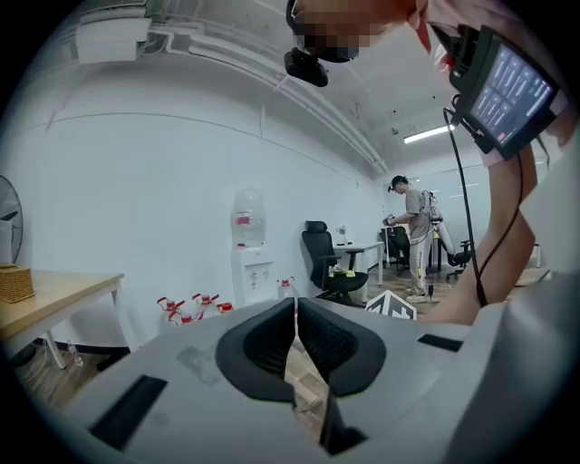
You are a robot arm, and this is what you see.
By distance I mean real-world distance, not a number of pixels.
point (236, 280) to point (189, 290) straight line = 39.2 centimeters.
estimated depth of point (309, 235) = 166.5 centimeters.
point (236, 109) depth estimate = 123.8 centimeters.
viewer distance to point (384, 296) = 18.1 centimeters.
nearer of point (236, 280) and point (314, 212) = Point (236, 280).
point (189, 290) distance from viewpoint = 89.8 centimeters.
straight-line distance point (309, 235) to point (314, 212) = 40.2 centimeters.
distance camera to point (257, 227) = 109.5 centimeters.
